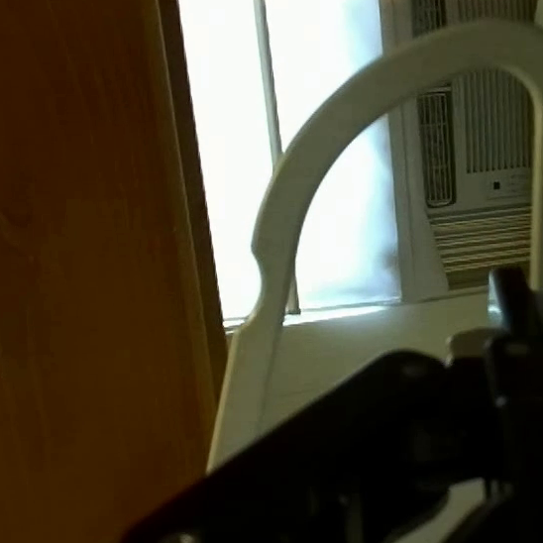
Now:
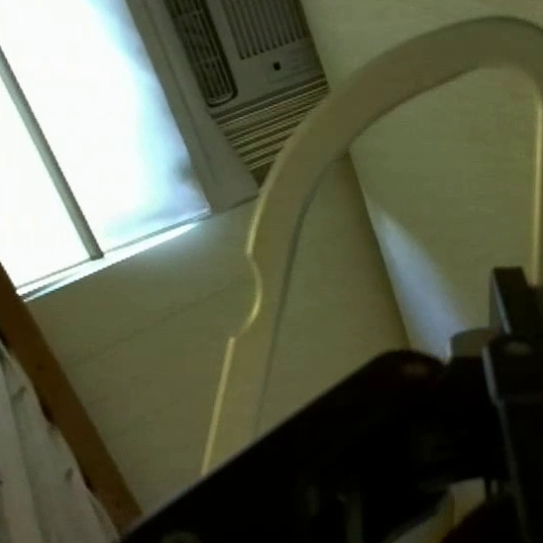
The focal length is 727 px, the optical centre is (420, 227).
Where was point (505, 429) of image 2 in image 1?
on the gripper
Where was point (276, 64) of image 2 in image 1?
[497, 184]
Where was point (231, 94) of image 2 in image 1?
[449, 201]
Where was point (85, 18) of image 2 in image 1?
hidden
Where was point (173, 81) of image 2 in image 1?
[405, 178]
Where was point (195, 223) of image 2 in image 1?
[385, 306]
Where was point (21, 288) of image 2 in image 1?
[226, 321]
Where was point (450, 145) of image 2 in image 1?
out of view
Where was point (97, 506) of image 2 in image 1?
out of view
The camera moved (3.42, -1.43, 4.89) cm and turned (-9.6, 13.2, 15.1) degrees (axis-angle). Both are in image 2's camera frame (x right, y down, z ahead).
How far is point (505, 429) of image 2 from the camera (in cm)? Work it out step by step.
Same point in image 1: it moves with the camera, so can't triangulate
Estimated depth ≈ 9.9 cm
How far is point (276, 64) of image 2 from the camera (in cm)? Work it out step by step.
Same point in image 1: (497, 184)
Lens distortion: small
Without the rotation = (497, 184) rotated by (9.6, -13.2, -15.1) degrees = (299, 63)
Shift in x = 299 − 276 = 23 px
Pixels from centre = 299 − 420 = -121 px
Depth = (focal length × move right − pixels from centre × move ahead) ÷ shift = (727 × 3.42 − (-121) × 4.89) ÷ 23 = (2486.34 − (-591.69)) ÷ 23 = 3078.03 ÷ 23 = 133.8 cm
